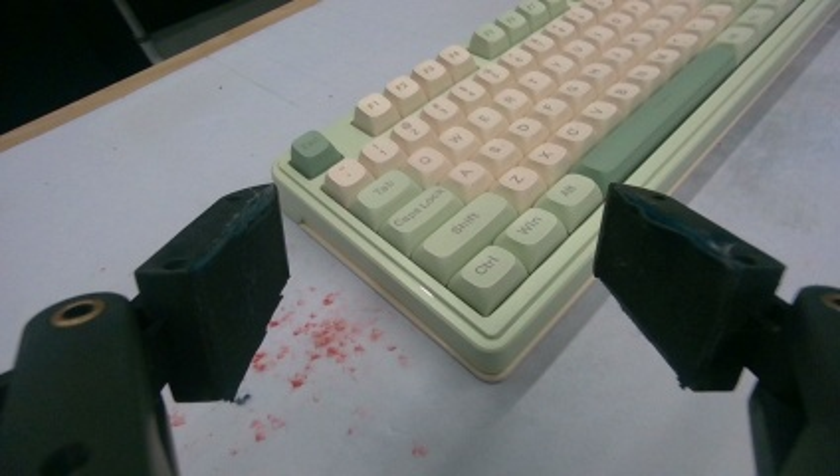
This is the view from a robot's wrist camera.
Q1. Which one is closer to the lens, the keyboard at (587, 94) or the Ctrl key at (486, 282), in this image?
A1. It looks like the Ctrl key is nearer.

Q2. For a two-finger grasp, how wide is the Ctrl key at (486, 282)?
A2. I'd estimate 2.2 cm.

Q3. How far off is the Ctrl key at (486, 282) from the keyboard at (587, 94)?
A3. About 11.7 cm.

